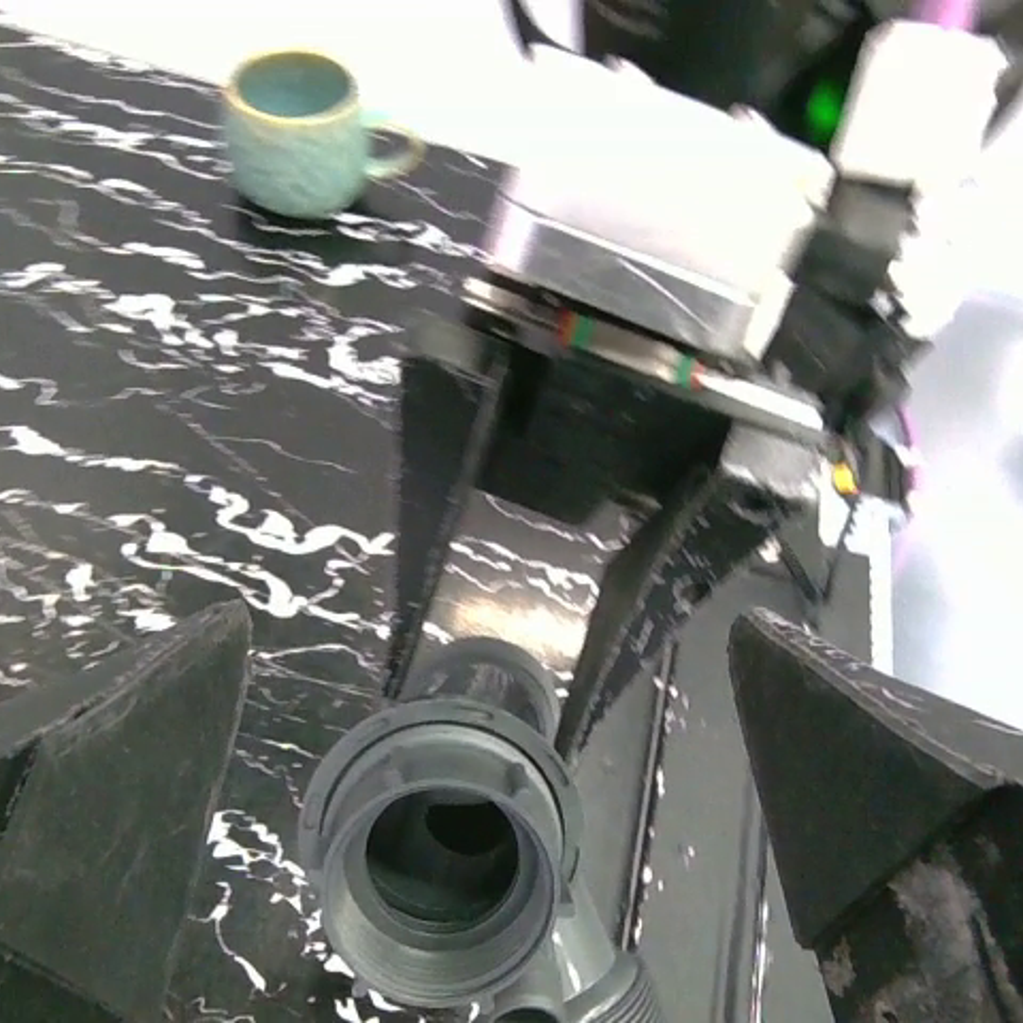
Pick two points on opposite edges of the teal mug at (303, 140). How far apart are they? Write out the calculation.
Physical size ≈ 11.2 cm
Opposite edges: (249, 197), (357, 85)
Apparent size = sqrt((357 - 249)^2 + (197 - 85)^2) = 156 px
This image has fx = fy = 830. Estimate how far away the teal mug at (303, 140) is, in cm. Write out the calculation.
Depth = focal length * physical size / apparent size = 830 * 11.2 / 156 = 59.6 cm
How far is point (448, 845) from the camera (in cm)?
20.6
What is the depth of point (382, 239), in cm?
63.0
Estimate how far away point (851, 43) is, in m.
0.211
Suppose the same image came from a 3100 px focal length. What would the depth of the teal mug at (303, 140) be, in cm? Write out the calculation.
Depth = focal length * physical size / apparent size = 3100 * 11.2 / 156 = 222.6 cm
